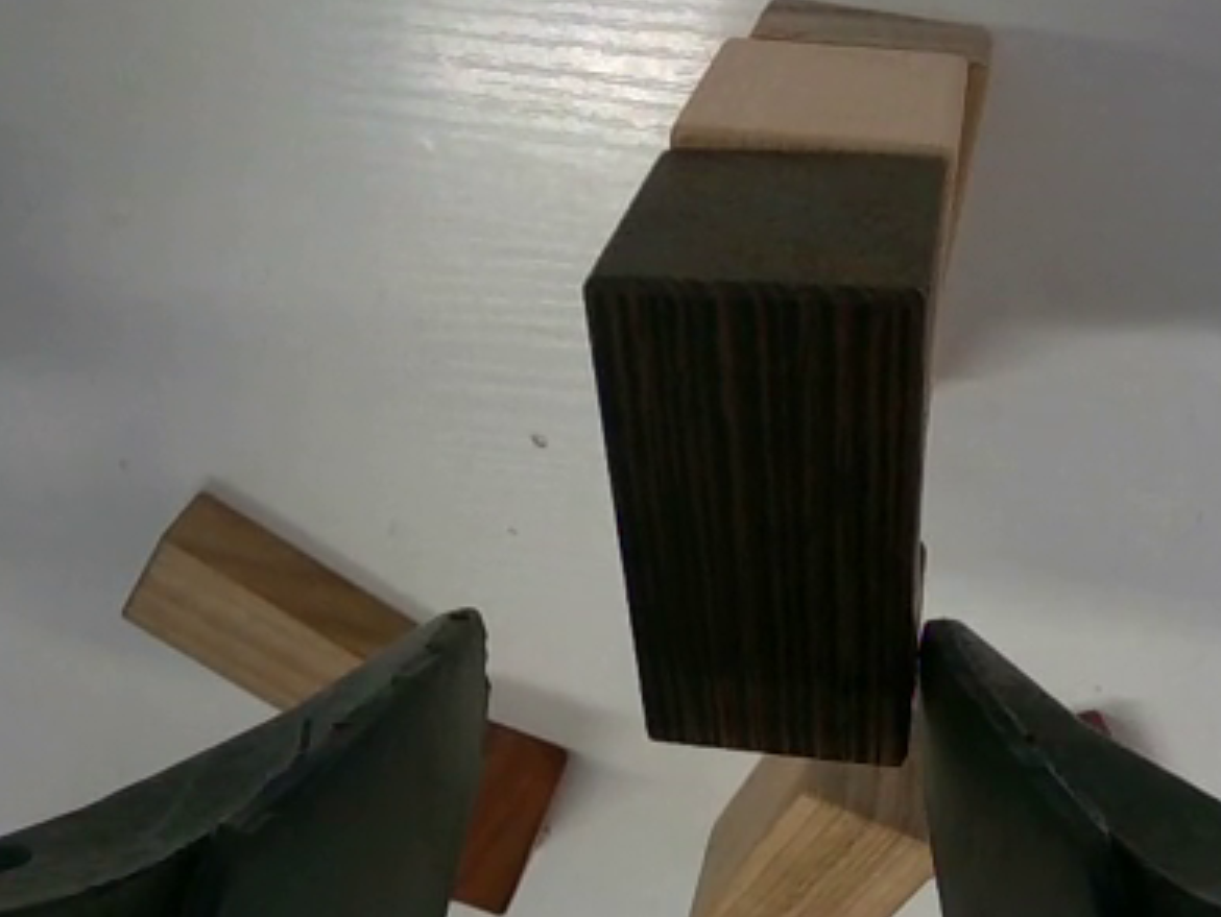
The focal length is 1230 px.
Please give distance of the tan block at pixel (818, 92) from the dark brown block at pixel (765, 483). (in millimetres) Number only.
47
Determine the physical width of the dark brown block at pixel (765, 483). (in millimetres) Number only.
29
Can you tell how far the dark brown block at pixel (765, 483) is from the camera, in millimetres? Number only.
115
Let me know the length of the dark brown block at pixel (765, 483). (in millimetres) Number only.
64
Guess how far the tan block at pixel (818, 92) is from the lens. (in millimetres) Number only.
133
